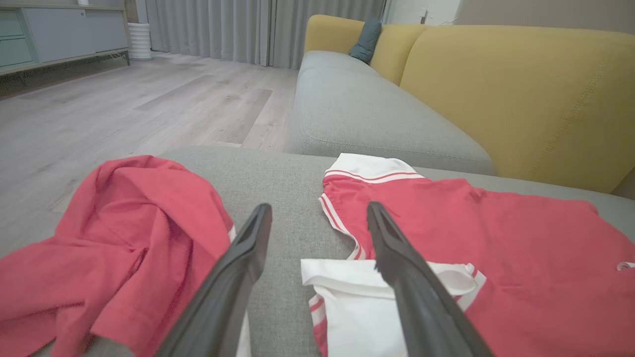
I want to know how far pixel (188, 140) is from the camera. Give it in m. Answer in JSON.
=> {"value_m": 1.203}
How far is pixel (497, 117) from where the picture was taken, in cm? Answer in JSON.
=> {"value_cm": 71.3}
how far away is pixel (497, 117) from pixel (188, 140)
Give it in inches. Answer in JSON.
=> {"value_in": 50.5}
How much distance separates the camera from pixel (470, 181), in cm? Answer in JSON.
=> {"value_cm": 41.6}
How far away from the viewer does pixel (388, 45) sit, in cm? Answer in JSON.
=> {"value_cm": 176.7}
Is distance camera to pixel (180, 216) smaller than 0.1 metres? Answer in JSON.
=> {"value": false}
